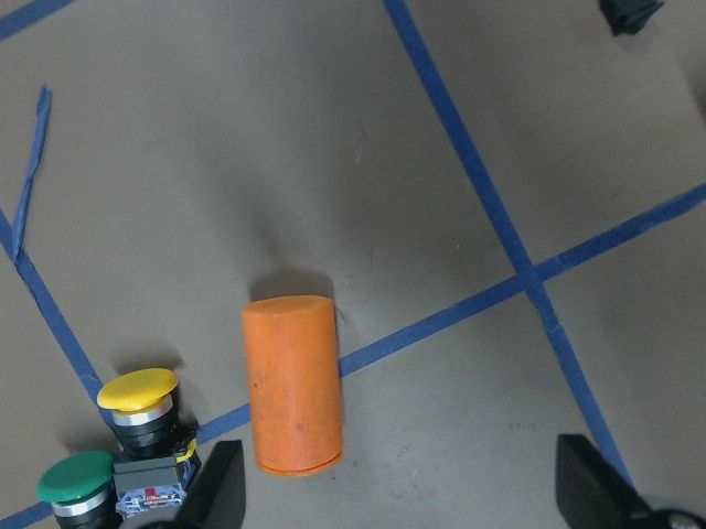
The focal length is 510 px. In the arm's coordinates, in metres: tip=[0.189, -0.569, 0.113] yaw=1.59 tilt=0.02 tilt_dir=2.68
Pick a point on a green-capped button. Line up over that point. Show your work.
Green-capped button: pixel (74, 478)
Going straight down, the gripper lands at: (378, 347)
Offset right in the picture ~ -0.162 m
Offset up in the picture ~ -0.061 m
Picture right, in the arm's axes = (cos(yaw), sin(yaw)) = (cos(1.59), sin(1.59)) = (-0.019, 1.000)
Picture up, in the arm's axes = (-sin(yaw), cos(yaw)) = (-1.000, -0.019)
Move = offset right * picture right + offset up * picture up = -0.162 * (-0.019, 1.000) + (-0.061) * (-1.000, -0.019) = (0.064, -0.161) m
Target = tip + move = (0.189, -0.569) + (0.064, -0.161) = (0.253, -0.730) m
Distance to move = sqrt(0.064**2 + (-0.161)**2) = 0.173 m
Lined up before moving (within 0.02 m)? 0.173 >= 0.02, so no
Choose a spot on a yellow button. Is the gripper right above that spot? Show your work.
Yellow button: pixel (134, 391)
Going straight down, the gripper lands at: (378, 347)
Offset right in the picture ~ -0.129 m
Offset up in the picture ~ -0.017 m
Picture right, in the arm's axes = (cos(yaw), sin(yaw)) = (cos(1.59), sin(1.59)) = (-0.019, 1.000)
Picture up, in the arm's axes = (-sin(yaw), cos(yaw)) = (-1.000, -0.019)
Move = offset right * picture right + offset up * picture up = -0.129 * (-0.019, 1.000) + (-0.017) * (-1.000, -0.019) = (0.019, -0.129) m
Target = tip + move = (0.189, -0.569) + (0.019, -0.129) = (0.208, -0.698) m
Distance to move = sqrt(0.019**2 + (-0.129)**2) = 0.130 m
Lined up (within 0.02 m)? 0.130 >= 0.02, so no
